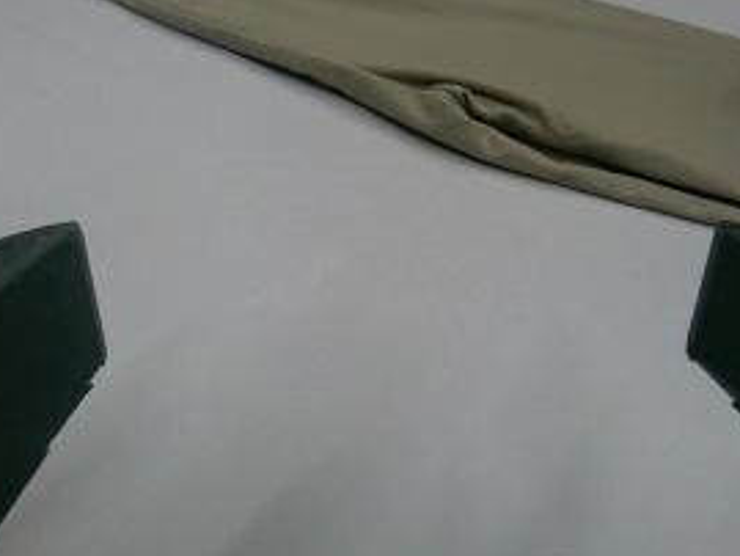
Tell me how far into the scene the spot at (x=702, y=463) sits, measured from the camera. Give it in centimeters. Approx. 13.9 centimeters
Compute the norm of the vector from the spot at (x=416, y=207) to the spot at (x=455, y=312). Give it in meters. Approx. 0.046 meters
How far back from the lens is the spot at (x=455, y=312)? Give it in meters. Approx. 0.166 meters
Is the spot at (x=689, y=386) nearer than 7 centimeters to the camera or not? No
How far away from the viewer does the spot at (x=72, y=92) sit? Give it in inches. Approx. 9.0 inches
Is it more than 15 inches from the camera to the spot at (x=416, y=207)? No
